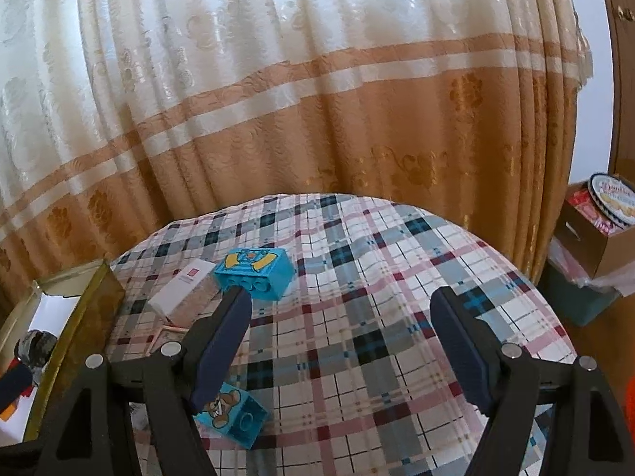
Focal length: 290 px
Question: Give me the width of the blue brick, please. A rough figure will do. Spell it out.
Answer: forty-nine millimetres

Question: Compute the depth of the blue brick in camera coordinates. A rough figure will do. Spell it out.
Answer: two hundred forty millimetres

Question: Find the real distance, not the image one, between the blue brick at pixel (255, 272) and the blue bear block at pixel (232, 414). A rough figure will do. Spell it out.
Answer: one hundred twenty-nine millimetres

